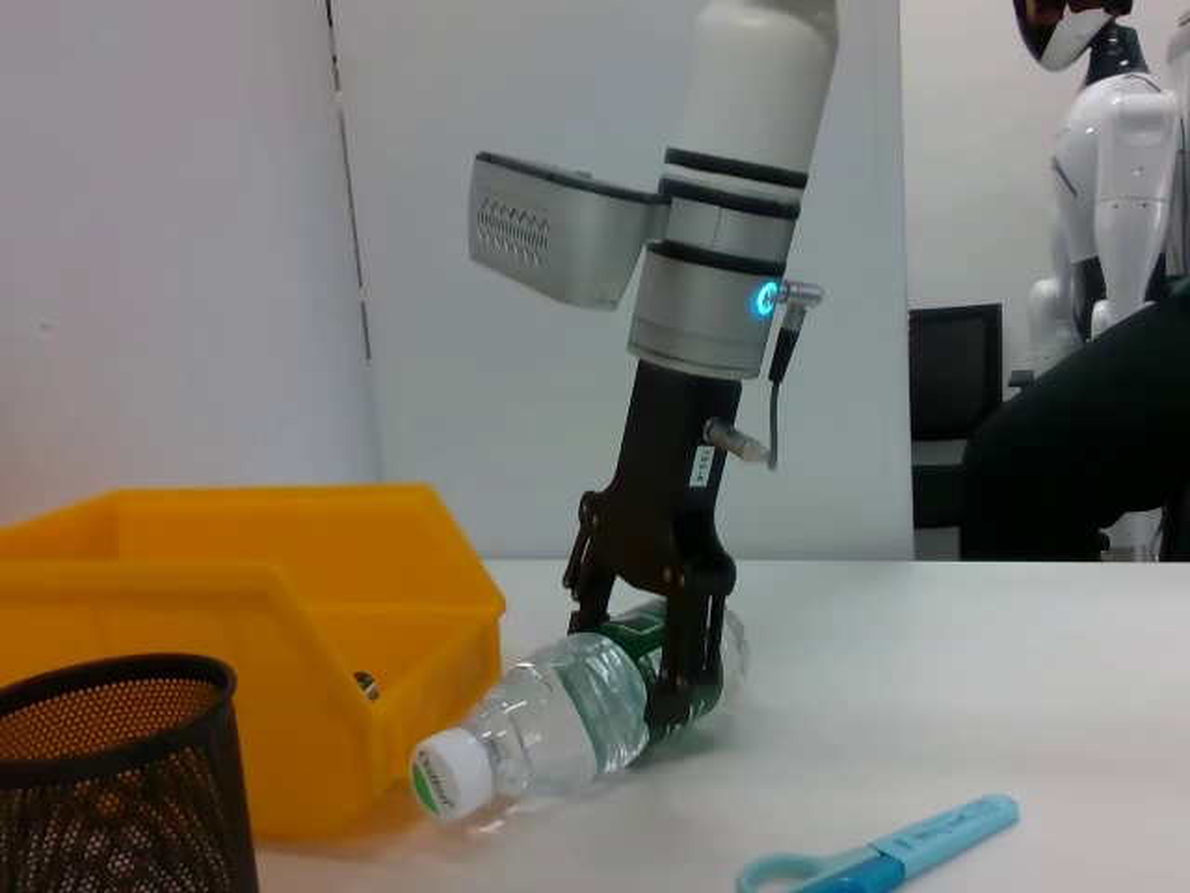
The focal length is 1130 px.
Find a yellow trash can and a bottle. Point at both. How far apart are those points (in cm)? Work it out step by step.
Yellow trash can: at (317, 586), depth: about 56.2 cm
Bottle: at (560, 724), depth: about 45.1 cm
Gap across the image: about 12.9 cm
Depth gap = 56.2 - 45.1 = 11.1 cm
Distance = sqrt(gap across the image^2 + depth gap^2) = sqrt(12.9^2 + 11.1^2) = 17.0 cm
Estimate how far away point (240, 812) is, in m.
0.35
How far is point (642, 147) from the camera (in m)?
0.77
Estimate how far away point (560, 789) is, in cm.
45.7
